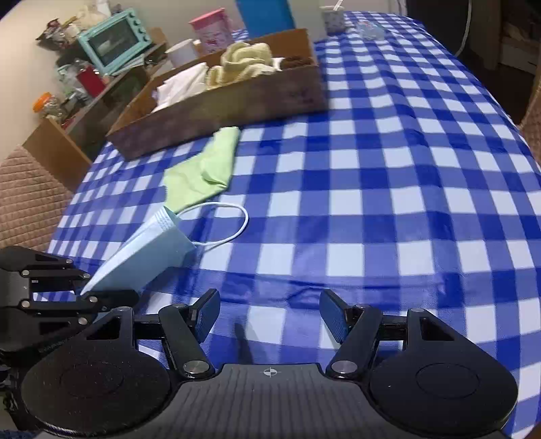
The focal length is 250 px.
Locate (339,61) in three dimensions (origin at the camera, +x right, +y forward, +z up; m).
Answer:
(0.123, 0.360, 0.306)

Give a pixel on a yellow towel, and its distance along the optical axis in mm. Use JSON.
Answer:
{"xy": [242, 61], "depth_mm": 267}

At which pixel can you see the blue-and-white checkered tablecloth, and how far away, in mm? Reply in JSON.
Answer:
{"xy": [389, 168], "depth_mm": 217}

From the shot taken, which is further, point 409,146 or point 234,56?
point 234,56

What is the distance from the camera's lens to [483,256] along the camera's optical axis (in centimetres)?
14.9

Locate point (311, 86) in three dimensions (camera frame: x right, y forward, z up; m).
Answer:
(0.049, 0.258, 0.173)

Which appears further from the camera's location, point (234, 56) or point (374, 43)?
point (374, 43)

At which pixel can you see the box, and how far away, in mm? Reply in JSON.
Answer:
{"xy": [237, 101], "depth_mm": 281}

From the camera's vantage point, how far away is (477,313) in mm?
131

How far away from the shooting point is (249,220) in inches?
9.17

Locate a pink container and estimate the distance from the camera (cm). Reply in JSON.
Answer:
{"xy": [211, 26], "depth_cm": 45.5}

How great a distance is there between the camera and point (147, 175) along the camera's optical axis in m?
0.33

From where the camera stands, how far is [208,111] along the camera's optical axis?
29.5 cm

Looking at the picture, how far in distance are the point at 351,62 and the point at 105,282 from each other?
1.553 feet

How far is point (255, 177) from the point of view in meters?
0.26

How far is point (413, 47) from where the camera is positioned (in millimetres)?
348

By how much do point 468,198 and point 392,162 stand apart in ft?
0.27

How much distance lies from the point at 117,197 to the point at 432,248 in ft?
1.31

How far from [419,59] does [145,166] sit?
50.8cm

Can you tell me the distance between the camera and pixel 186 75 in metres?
0.36

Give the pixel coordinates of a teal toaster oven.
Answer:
(111,40)

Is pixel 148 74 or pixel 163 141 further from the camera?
pixel 148 74
